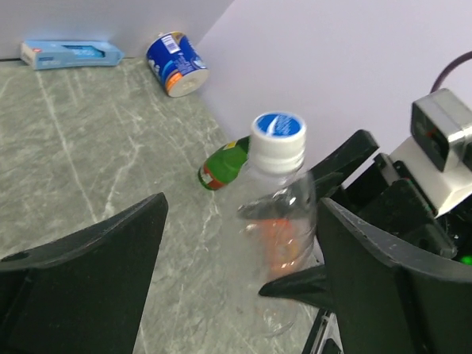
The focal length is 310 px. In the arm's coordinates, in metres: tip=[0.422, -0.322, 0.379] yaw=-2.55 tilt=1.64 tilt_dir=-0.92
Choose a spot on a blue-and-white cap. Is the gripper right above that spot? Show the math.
Blue-and-white cap: pixel (278, 132)
Where the gripper would land: (37, 349)
Gap right in the image ≈ 0.003 m
Gap up in the image ≈ 0.034 m
Image right, in the arm's axes = (cos(yaw), sin(yaw)) = (cos(-2.55), sin(-2.55)) = (-0.830, -0.558)
Image up, in the arm's axes = (-sin(yaw), cos(yaw)) = (0.558, -0.830)
Move = gap right × image right + gap up × image up = 0.003 × (-0.830, -0.558) + 0.034 × (0.558, -0.830) = (0.016, -0.030) m
New position = tip + move = (0.422, -0.322) + (0.016, -0.030) = (0.438, -0.352) m
Distance to move = √(0.016² + (-0.030)²) = 0.034 m
Lined up (within 0.02 m)? 0.034 ≥ 0.02, so no
